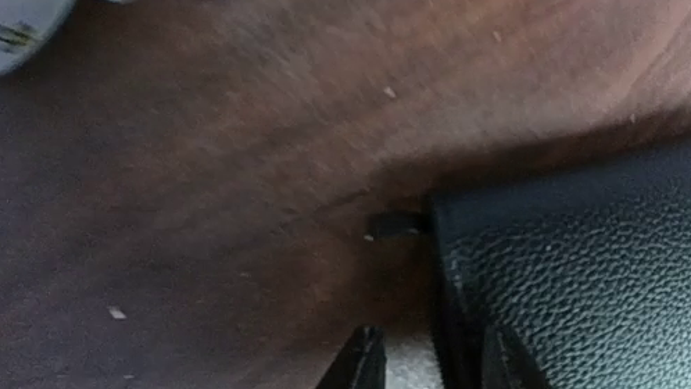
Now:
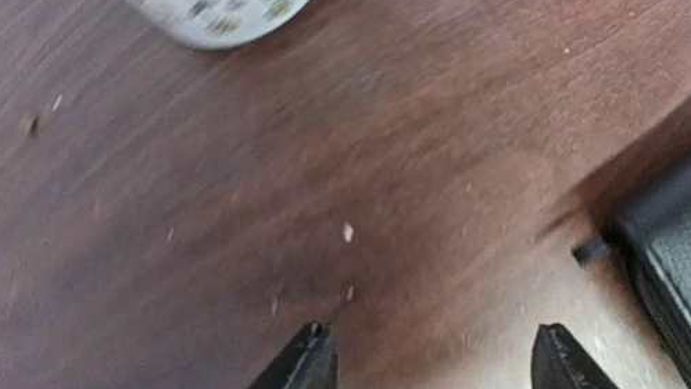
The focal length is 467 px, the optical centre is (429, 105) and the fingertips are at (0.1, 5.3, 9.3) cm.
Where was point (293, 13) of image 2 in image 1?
[40, 38]
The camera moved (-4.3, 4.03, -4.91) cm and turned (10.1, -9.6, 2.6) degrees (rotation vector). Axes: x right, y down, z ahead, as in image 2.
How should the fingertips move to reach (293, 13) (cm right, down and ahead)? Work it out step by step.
Same point in image 1: (40, 38)
Lens distortion: too large to triangulate
Depth by eye: about 17.1 cm
Right of the camera: about -5.2 cm
Down from the camera: about -3.5 cm
From the fingertips = (right, down, depth) - fingertips = (-5.2, -3.5, 17.1) - (0.1, 5.3, 9.3) = (-5.3, -8.8, 7.8) cm
Between the fingers? no
